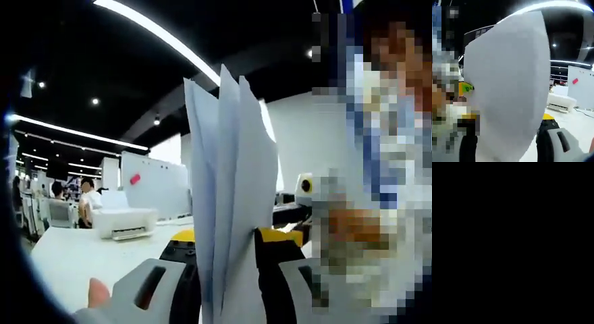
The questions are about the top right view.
The camera sees the spot at pixel (563, 51) at a depth of 249 cm.
Looking through the camera, the spot at pixel (471, 36) is about 71 cm away.
Measured in 3D, the distance from the spot at pixel (563, 51) to the spot at pixel (547, 107) is 320 cm.
The camera is separated from the spot at pixel (548, 32) by 191 cm.
Looking at the spot at pixel (566, 86) and the spot at pixel (552, 57), the one further back is the spot at pixel (552, 57).
Relative to the camera, the spot at pixel (547, 107) sits at a depth of 67 cm.
The spot at pixel (488, 26) and the spot at pixel (548, 32) are 233 cm apart.
